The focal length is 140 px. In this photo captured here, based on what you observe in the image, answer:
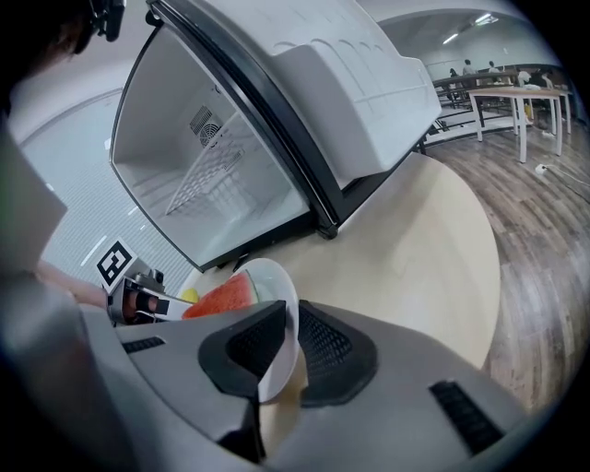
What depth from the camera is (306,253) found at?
0.21 metres

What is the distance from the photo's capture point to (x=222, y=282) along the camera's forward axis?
0.31 meters

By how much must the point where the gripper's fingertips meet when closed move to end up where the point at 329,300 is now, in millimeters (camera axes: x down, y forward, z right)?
(16, 31, 43)

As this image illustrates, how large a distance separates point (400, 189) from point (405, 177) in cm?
3.9

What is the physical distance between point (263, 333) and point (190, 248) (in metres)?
0.40

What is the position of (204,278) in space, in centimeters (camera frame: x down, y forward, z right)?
(15.0, 40.9, -30.7)

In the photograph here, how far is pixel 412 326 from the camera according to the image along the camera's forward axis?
0.08 metres

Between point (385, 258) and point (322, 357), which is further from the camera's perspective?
point (385, 258)

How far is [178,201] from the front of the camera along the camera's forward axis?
0.31 metres

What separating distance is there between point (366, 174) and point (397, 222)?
0.263 ft

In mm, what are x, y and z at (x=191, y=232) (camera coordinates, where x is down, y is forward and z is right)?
(-5, 366, -316)

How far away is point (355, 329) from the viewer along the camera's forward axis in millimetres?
64

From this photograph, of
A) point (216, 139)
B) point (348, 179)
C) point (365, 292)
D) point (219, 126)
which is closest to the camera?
point (365, 292)

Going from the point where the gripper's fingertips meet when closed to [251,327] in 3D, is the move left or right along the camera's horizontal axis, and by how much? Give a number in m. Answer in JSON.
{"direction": "left", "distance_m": 0.018}

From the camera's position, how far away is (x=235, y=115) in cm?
16.1

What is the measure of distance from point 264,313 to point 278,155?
0.453 ft

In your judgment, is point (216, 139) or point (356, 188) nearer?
point (356, 188)

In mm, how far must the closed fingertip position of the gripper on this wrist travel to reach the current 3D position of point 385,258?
109

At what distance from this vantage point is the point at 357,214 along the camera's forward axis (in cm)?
20.6

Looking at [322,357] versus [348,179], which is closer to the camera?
[322,357]

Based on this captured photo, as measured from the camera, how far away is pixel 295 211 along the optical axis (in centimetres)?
21.4

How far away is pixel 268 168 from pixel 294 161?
28.2 centimetres

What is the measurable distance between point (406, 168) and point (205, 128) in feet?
1.68

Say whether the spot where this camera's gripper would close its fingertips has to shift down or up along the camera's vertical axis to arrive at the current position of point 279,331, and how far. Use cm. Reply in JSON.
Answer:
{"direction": "down", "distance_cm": 2.7}

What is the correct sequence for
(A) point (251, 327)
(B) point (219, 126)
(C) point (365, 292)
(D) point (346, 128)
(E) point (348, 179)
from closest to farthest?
(A) point (251, 327) < (D) point (346, 128) < (C) point (365, 292) < (E) point (348, 179) < (B) point (219, 126)

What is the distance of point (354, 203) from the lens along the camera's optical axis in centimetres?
15.9

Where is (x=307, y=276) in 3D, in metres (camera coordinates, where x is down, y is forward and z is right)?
(0.055, 0.179, 0.016)
